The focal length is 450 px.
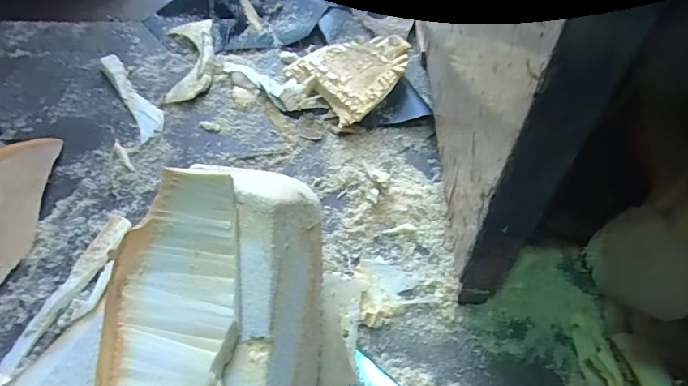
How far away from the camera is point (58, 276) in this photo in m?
0.583

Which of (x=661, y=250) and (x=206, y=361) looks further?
(x=661, y=250)

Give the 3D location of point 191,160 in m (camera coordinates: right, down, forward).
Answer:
(-0.236, -0.051, 0.699)

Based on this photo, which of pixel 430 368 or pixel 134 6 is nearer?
pixel 430 368

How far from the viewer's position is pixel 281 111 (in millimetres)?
745

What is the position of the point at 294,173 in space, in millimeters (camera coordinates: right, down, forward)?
(-77, -31, 693)

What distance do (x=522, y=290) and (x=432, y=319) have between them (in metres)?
0.126

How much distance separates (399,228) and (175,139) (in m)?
0.383

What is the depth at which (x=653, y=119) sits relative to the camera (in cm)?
57.6

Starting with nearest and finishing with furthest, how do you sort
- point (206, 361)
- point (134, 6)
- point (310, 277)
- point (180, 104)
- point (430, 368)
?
point (206, 361)
point (310, 277)
point (430, 368)
point (180, 104)
point (134, 6)

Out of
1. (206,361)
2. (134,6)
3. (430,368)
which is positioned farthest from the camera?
(134,6)

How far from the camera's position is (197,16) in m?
0.889

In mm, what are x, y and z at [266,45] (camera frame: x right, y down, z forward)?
(-147, -281, 857)

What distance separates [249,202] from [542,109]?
10.50 inches

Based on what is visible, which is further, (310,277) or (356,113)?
(356,113)

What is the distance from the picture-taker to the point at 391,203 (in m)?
0.651

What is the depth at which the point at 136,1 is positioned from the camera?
1134 mm

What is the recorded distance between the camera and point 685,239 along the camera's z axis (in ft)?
1.689

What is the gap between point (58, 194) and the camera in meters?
0.655

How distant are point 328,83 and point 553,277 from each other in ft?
1.452

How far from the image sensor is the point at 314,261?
0.487m

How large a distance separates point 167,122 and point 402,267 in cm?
44.5

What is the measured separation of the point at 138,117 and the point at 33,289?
11.91 inches
